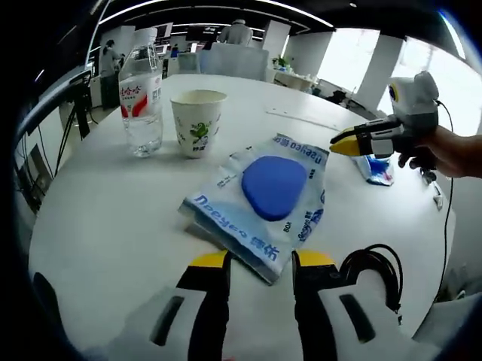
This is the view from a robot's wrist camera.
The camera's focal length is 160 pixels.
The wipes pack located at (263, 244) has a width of 130 millimetres.
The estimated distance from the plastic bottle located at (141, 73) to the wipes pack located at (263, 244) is 229 millimetres.
